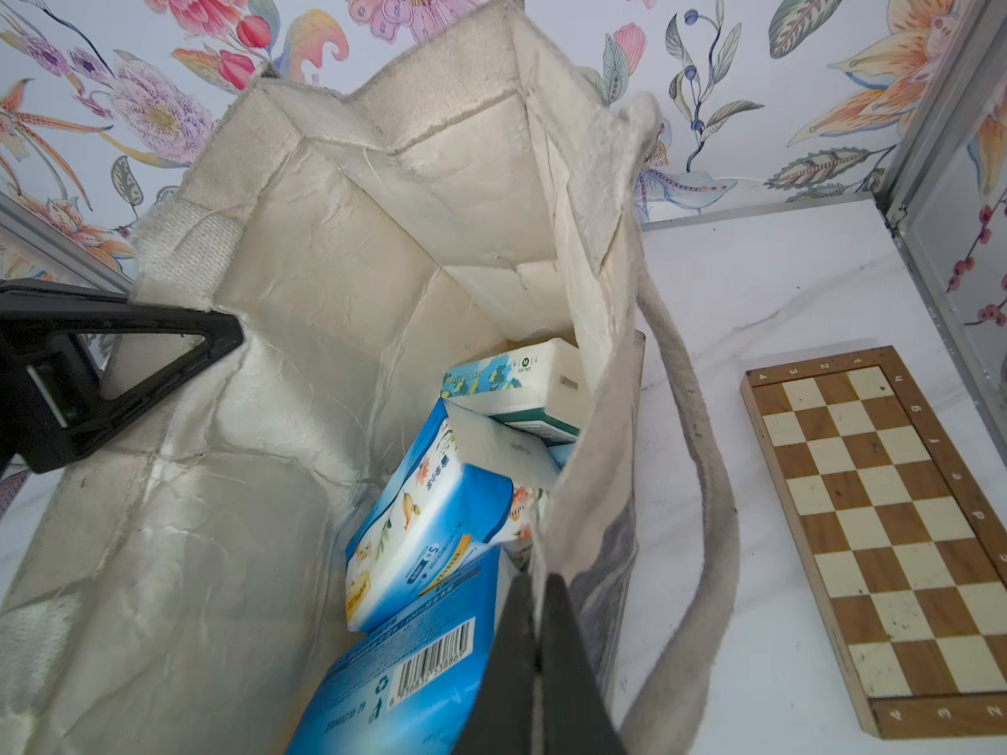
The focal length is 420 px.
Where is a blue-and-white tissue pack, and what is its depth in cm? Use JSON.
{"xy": [462, 499], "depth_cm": 23.4}
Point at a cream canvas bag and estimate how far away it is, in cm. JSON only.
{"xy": [404, 224], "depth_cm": 27.3}
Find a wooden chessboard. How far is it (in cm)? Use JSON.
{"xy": [953, 646], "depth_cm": 26.6}
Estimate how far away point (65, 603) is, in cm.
17.4
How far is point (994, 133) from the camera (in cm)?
38.6
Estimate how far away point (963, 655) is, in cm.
26.2
